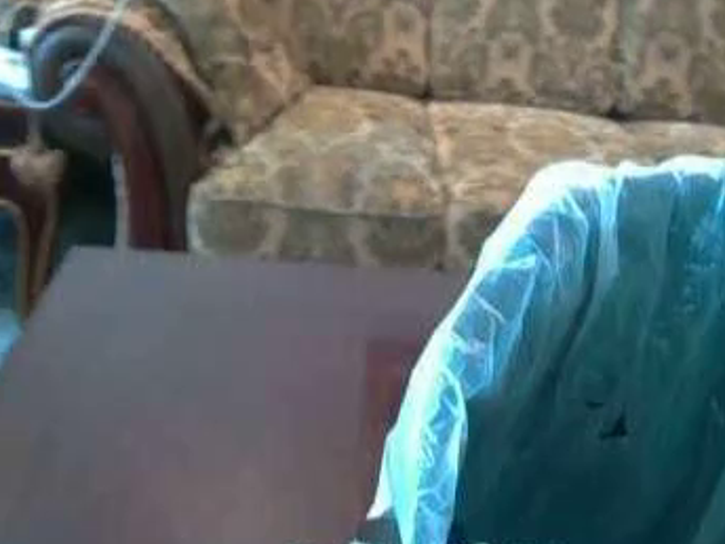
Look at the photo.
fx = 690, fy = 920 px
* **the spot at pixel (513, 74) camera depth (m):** 1.913
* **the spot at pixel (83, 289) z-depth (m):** 0.953
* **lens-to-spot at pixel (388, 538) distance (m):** 0.167
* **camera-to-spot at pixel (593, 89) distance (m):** 1.928
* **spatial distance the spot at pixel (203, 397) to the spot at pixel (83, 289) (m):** 0.267
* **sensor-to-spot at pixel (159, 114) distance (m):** 1.395
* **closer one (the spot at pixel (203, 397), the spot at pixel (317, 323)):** spot at pixel (203, 397)
